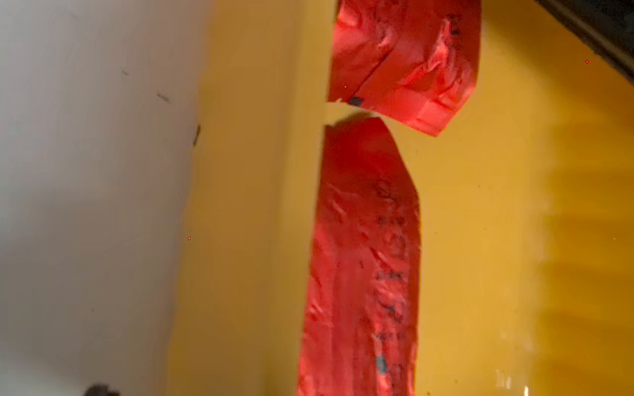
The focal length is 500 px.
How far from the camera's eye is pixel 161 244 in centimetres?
12.6

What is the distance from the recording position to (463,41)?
146 mm

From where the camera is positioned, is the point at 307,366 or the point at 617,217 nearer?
the point at 307,366

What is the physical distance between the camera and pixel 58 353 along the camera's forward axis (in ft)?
0.370

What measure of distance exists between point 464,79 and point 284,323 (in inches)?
3.93

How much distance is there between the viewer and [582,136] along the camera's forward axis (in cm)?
20.5

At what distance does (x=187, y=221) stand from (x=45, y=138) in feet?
0.134

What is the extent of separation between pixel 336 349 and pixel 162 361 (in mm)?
44

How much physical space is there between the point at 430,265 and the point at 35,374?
12.2cm

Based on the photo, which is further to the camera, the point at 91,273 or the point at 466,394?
the point at 466,394

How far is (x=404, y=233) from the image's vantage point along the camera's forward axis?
0.476ft

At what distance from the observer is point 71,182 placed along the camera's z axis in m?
0.111

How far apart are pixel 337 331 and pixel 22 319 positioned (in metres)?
0.075

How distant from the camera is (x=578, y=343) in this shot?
8.05 inches

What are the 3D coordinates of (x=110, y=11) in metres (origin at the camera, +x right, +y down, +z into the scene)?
(-0.051, -0.043, 0.112)

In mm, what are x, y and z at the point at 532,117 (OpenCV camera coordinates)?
(74, -29, 203)

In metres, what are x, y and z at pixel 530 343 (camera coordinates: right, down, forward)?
(0.070, 0.046, 0.208)

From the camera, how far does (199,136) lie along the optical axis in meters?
0.127

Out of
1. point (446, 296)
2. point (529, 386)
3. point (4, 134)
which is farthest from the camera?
point (529, 386)

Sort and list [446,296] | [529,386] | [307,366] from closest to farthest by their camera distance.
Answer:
[307,366] → [446,296] → [529,386]

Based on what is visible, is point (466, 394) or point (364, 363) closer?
point (364, 363)

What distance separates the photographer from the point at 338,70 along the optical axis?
0.133 metres

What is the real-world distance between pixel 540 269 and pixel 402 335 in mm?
85
